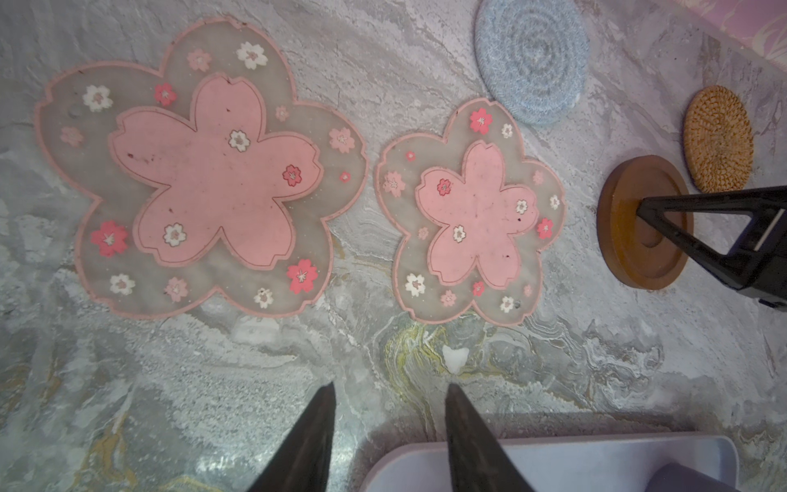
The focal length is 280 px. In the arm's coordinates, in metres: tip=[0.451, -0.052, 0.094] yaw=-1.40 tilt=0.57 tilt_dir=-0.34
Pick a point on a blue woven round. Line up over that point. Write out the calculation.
Blue woven round: pixel (533, 59)
Where the gripper would land: (348, 333)
Gap right in the image ≈ 0.138 m
Gap up in the image ≈ 0.181 m
Image right, in the arm's axes = (cos(yaw), sin(yaw)) = (cos(-1.40), sin(-1.40)) = (0.170, -0.985)
Image up, in the arm's axes = (-sin(yaw), cos(yaw)) = (0.985, 0.170)
Move = gap right × image right + gap up × image up = 0.138 × (0.170, -0.985) + 0.181 × (0.985, 0.170) = (0.202, -0.105) m
New position = tip + move = (0.451, -0.052) + (0.202, -0.105) = (0.653, -0.157) m
Length of the move = √(0.202² + (-0.105)²) = 0.228 m
Lined up to begin with (within 0.02 m)? 0.228 ≥ 0.02, so no
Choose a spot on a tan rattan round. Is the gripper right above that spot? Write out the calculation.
Tan rattan round: pixel (717, 138)
Where the gripper would land: (348, 333)
Gap right in the image ≈ 0.370 m
Gap up in the image ≈ 0.151 m
Image right, in the arm's axes = (cos(yaw), sin(yaw)) = (cos(-1.40), sin(-1.40)) = (0.170, -0.985)
Image up, in the arm's axes = (-sin(yaw), cos(yaw)) = (0.985, 0.170)
Move = gap right × image right + gap up × image up = 0.370 × (0.170, -0.985) + 0.151 × (0.985, 0.170) = (0.212, -0.339) m
New position = tip + move = (0.451, -0.052) + (0.212, -0.339) = (0.663, -0.391) m
Length of the move = √(0.212² + (-0.339)²) = 0.400 m
Lined up (within 0.02 m)? 0.400 ≥ 0.02, so no
